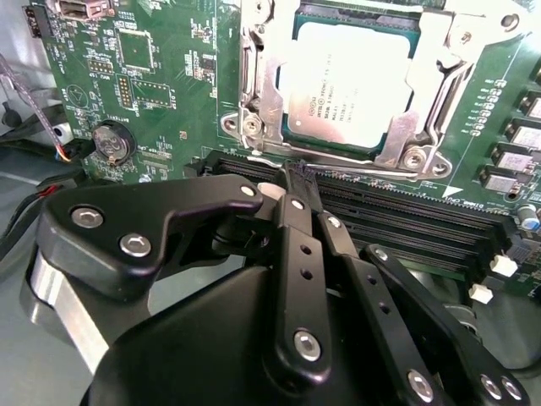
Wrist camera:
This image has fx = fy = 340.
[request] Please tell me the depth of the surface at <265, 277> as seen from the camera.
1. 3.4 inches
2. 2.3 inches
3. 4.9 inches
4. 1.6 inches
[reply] 1
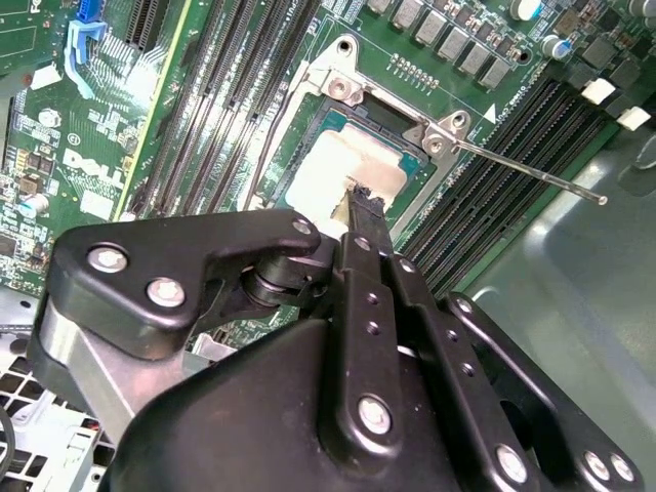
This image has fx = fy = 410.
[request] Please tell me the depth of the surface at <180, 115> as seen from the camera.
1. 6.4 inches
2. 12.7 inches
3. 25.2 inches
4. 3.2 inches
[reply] 1
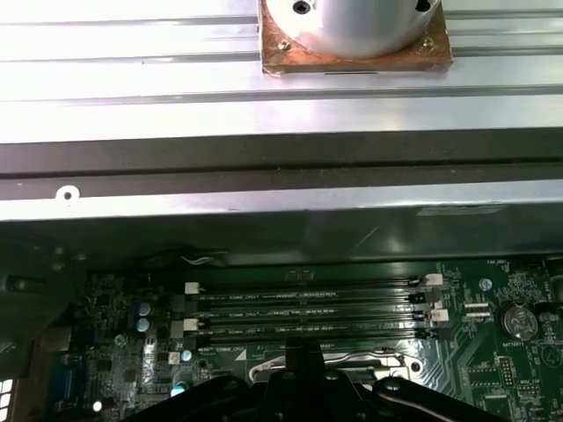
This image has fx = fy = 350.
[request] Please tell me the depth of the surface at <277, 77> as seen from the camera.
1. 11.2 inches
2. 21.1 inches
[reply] 1
